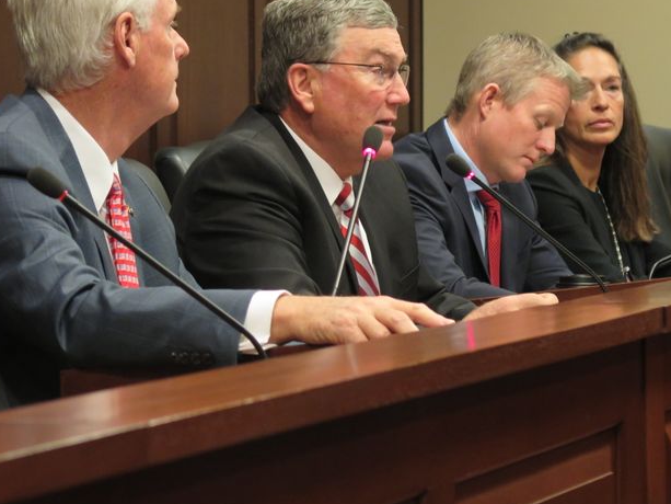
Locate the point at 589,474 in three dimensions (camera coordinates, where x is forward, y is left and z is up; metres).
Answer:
(3.33, -0.34, -0.30)

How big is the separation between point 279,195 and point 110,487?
125 inches

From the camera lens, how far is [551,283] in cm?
718

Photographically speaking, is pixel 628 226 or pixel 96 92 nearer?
pixel 96 92

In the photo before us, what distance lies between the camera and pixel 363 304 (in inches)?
144

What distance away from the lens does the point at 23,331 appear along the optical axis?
373 centimetres

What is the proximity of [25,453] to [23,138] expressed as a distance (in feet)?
7.58

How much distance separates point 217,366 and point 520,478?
659 mm

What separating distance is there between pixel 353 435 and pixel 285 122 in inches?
131

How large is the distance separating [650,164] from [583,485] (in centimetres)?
505

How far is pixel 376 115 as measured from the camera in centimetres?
575

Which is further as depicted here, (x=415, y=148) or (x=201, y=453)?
(x=415, y=148)

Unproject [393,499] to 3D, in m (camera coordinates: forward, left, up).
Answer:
(2.60, -0.06, -0.26)

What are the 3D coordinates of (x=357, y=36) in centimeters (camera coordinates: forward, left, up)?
(579, -5, 50)

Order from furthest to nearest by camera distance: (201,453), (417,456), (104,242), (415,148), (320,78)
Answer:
(415,148), (320,78), (104,242), (417,456), (201,453)

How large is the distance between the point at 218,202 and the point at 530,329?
2186 mm

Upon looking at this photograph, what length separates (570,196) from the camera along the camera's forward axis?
7479 mm

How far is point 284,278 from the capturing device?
4.79 metres

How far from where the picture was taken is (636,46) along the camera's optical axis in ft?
32.7

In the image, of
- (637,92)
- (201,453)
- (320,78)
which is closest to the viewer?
(201,453)

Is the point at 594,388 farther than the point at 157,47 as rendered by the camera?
No

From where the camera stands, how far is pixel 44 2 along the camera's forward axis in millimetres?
4413

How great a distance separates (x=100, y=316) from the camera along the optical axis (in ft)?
11.7
